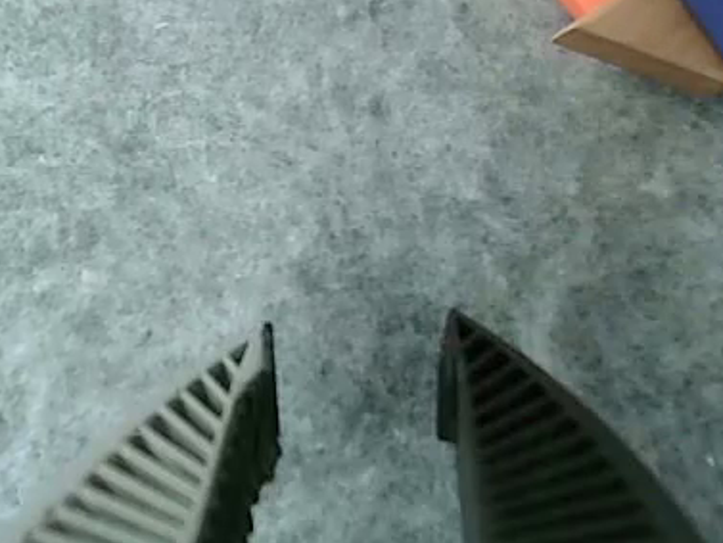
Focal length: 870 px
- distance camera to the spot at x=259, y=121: 15.3 centimetres.
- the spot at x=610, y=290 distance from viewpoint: 14.7 centimetres.
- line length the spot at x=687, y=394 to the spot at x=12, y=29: 13.4 centimetres.
